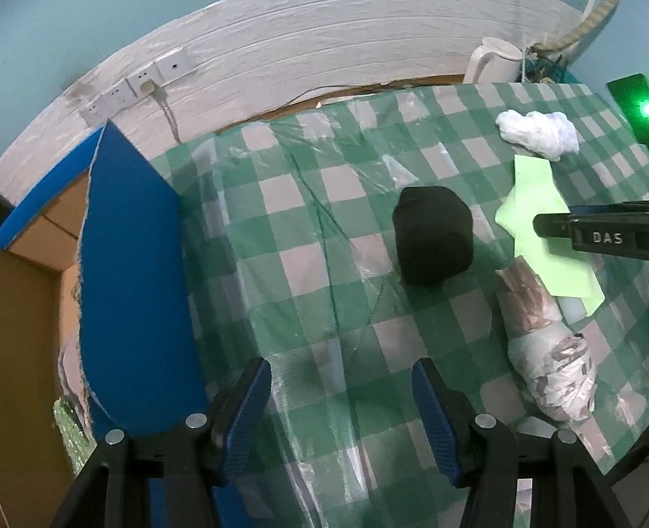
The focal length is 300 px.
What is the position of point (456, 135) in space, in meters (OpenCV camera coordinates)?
(0.128, -0.130, 0.254)

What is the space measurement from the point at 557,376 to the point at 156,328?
0.799 ft

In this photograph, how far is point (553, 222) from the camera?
17.0 cm

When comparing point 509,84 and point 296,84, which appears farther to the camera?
point 296,84

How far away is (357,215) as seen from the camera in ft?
0.746

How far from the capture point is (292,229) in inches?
8.62

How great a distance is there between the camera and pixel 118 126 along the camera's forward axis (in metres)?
0.622

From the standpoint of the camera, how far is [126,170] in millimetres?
165

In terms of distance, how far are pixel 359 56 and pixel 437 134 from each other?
2.035ft

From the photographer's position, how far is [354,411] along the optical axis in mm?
165

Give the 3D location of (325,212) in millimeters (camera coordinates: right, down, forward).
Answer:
(1, -40, 227)

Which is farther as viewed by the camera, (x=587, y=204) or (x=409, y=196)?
(x=587, y=204)

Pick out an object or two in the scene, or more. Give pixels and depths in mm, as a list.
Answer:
- green cloth (532, 187): 202 mm

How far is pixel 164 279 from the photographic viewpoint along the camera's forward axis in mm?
185

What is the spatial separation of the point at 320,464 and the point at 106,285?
15.7 cm

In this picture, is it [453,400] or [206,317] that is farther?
[206,317]

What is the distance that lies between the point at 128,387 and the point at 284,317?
0.108m

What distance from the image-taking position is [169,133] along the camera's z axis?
72.7 centimetres
